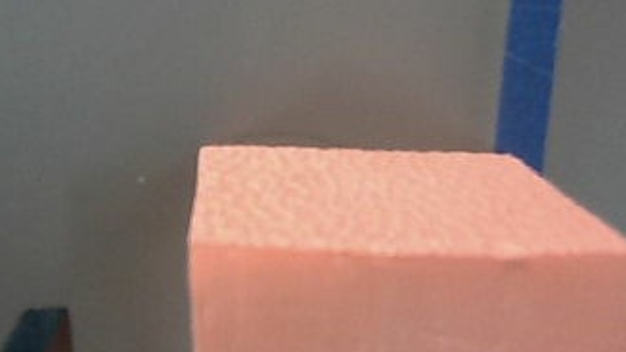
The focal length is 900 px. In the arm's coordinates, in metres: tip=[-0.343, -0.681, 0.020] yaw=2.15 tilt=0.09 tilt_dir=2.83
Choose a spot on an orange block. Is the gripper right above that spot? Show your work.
Orange block: pixel (418, 316)
Spot straight below the gripper: (338, 334)
Error right in the image ≈ 0.005 m
Error up in the image ≈ 0.021 m
Image right, in the arm's axes = (cos(yaw), sin(yaw)) = (cos(2.15), sin(2.15)) = (-0.547, 0.837)
Image up, in the arm's axes = (-sin(yaw), cos(yaw)) = (-0.837, -0.547)
Move = error right * image right + error up * image up = 0.005 * (-0.547, 0.837) + 0.021 * (-0.837, -0.547) = (-0.020, -0.007) m
Target = tip + move = (-0.343, -0.681) + (-0.020, -0.007) = (-0.363, -0.688) m
Length of the move = sqrt((-0.020)^2 + (-0.007)^2) = 0.021 m
Lined up (within 0.02 m)? 0.021 >= 0.02, so no
